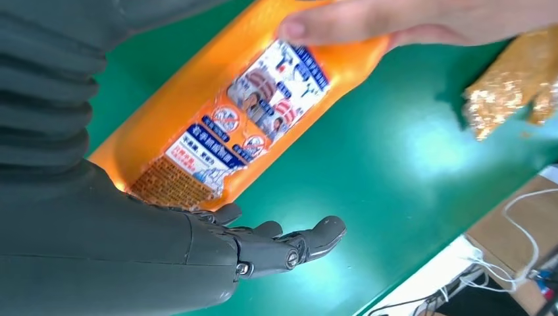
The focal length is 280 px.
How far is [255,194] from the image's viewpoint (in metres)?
0.285

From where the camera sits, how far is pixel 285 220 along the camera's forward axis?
32.7 centimetres

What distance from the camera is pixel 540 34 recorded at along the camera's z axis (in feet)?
0.996

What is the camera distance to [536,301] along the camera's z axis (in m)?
0.698
